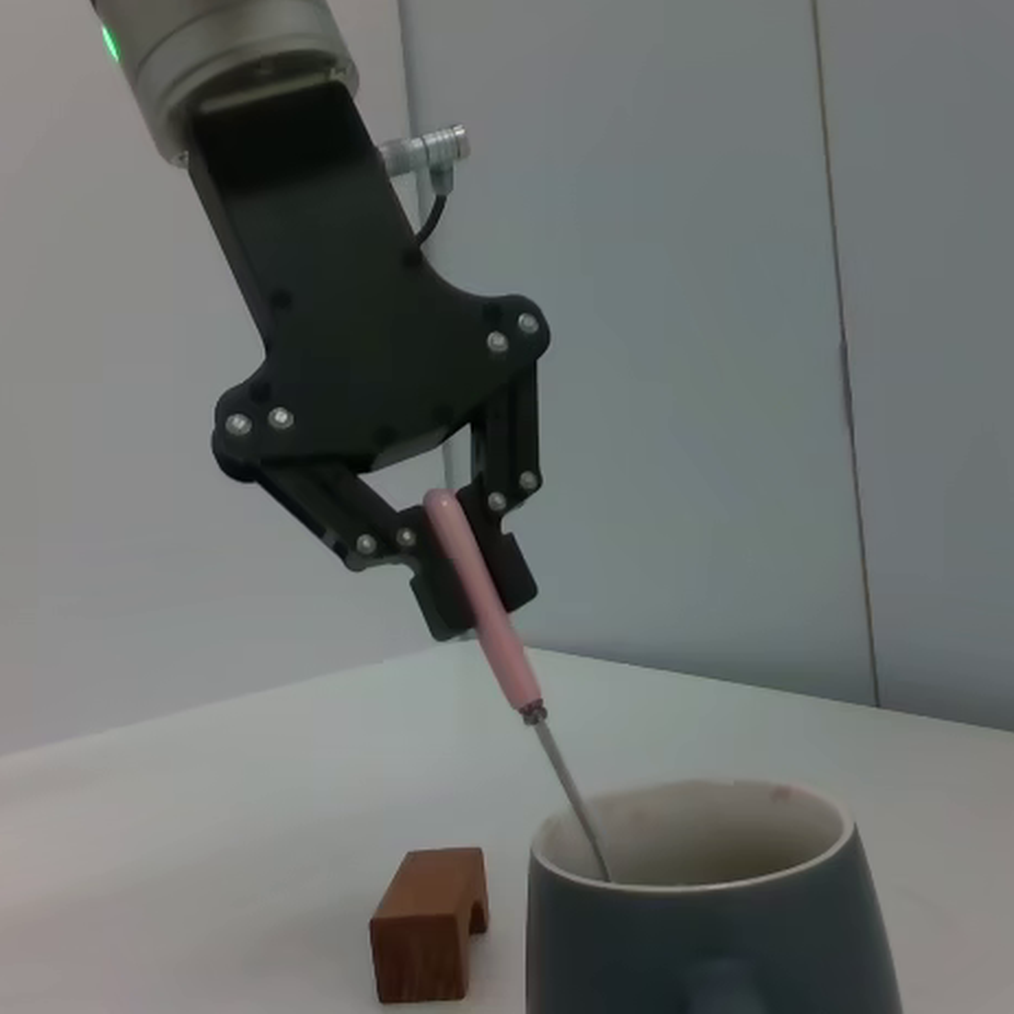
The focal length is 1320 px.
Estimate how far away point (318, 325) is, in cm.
33.8
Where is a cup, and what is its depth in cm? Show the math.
Position in the image: (739, 905)
Endpoints: (531, 897), (874, 897)
Apparent size = 874 - 531 = 343 px
Physical size ≈ 8.0 cm
Depth = focal length * physical size / apparent size = 1320 * 8.0 / 343 = 30.8 cm
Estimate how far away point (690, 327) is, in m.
0.83
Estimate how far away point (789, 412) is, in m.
0.78
